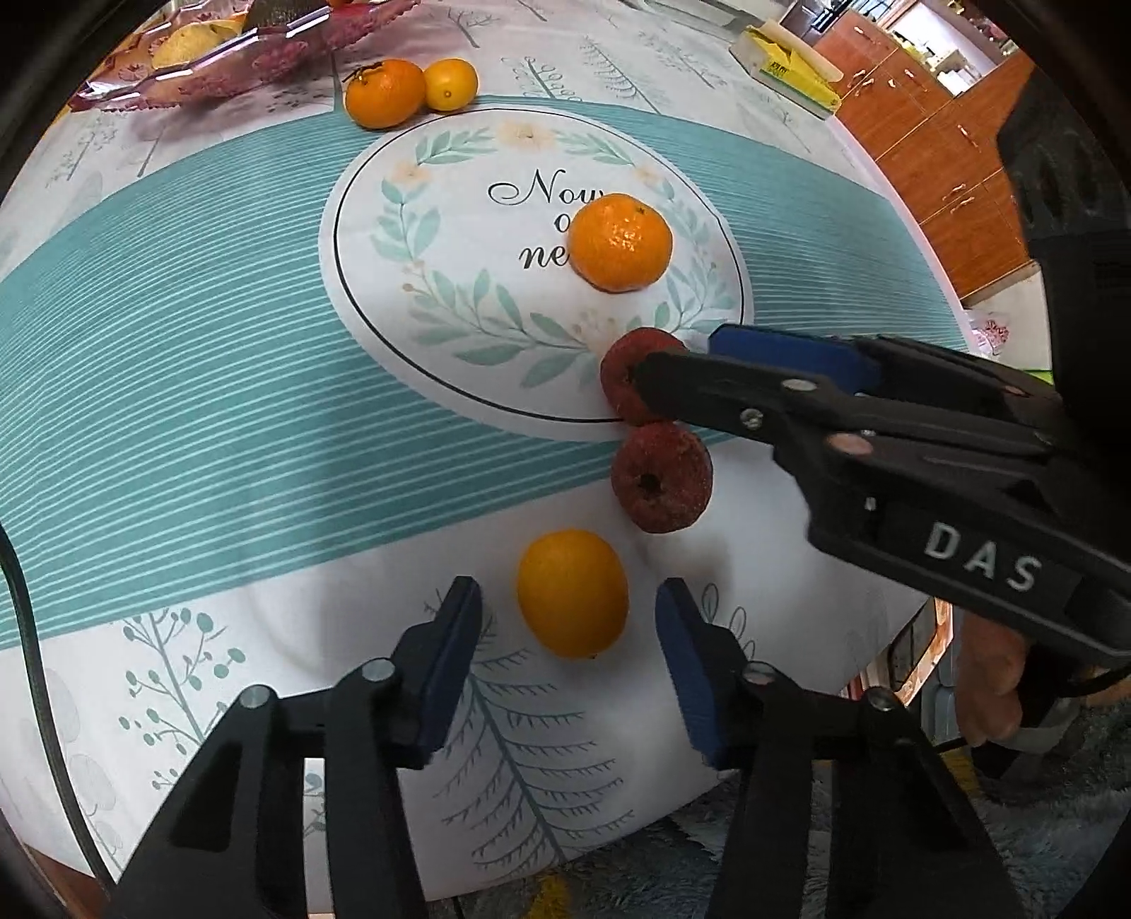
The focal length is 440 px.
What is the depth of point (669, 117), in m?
0.221
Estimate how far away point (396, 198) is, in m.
0.145
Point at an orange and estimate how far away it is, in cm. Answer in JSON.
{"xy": [571, 575], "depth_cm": 11.0}
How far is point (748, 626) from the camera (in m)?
0.155
